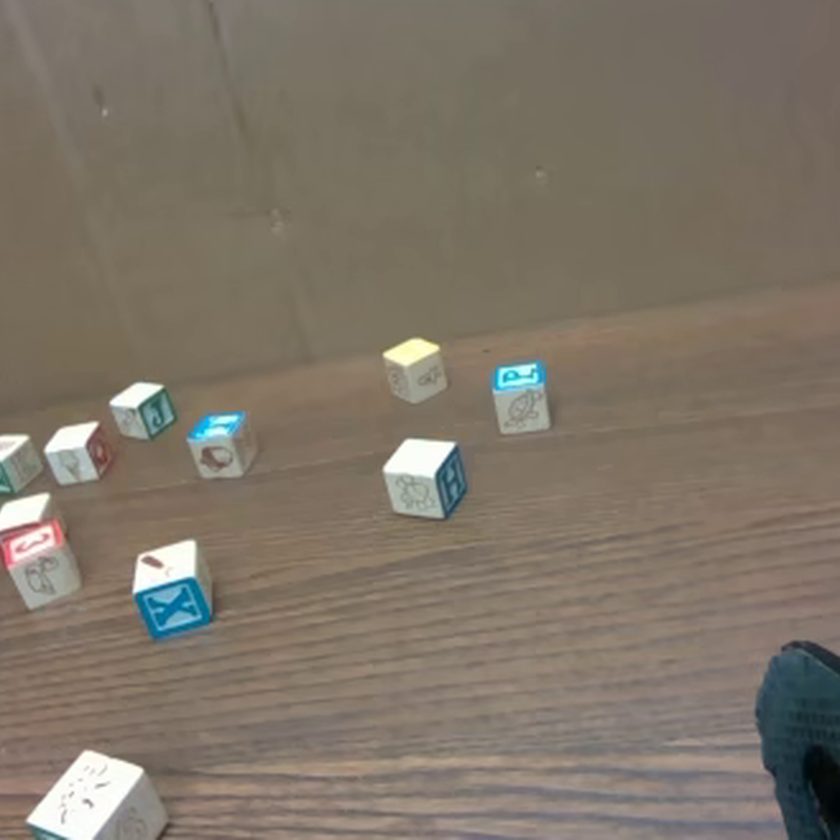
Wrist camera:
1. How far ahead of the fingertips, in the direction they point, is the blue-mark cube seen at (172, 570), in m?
Around 0.250 m.
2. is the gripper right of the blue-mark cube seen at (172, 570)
Yep.
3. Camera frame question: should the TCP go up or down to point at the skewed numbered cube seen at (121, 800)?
Down.
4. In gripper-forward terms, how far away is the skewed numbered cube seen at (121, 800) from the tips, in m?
Around 0.125 m.
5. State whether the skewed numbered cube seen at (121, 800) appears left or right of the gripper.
Left.
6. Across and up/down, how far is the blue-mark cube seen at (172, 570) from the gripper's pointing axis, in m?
0.095 m to the left / 0.178 m down.
